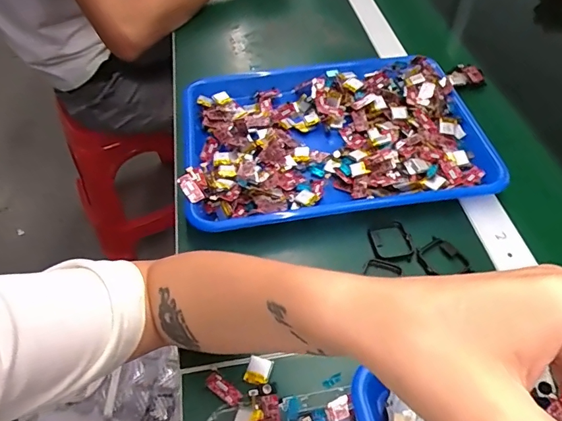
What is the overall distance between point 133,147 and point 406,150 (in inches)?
33.66

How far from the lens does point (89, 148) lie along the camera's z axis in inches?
45.20

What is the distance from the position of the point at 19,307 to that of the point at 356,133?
38.1 cm

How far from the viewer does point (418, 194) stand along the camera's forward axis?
1.443 feet

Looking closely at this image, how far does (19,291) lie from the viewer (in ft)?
0.88

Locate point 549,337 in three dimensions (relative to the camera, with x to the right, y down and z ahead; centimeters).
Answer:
(8.4, 4.0, 14.1)

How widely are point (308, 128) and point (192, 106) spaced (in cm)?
15.1

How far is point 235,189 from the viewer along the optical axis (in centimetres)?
46.3

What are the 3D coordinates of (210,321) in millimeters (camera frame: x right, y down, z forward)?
(-43, 68, 273)

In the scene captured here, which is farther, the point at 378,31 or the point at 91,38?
the point at 378,31

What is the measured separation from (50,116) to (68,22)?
0.28m

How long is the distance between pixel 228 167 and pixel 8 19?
0.66 metres

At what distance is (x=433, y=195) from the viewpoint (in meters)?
0.44

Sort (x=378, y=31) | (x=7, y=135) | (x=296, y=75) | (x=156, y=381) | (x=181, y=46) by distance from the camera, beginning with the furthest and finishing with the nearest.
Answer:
(x=378, y=31) > (x=7, y=135) > (x=156, y=381) > (x=181, y=46) > (x=296, y=75)

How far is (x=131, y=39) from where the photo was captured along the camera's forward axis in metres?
0.71

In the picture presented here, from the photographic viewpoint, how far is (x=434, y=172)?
460 mm

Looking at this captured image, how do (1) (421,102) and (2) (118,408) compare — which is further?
(2) (118,408)

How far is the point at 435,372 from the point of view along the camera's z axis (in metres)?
0.15

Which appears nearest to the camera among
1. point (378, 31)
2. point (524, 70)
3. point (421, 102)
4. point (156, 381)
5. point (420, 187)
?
point (420, 187)

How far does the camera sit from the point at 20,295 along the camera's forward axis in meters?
0.27

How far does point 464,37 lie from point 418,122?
3.764ft

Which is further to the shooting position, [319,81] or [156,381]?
[156,381]

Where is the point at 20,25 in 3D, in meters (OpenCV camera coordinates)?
(-0.491, -0.349, 0.846)
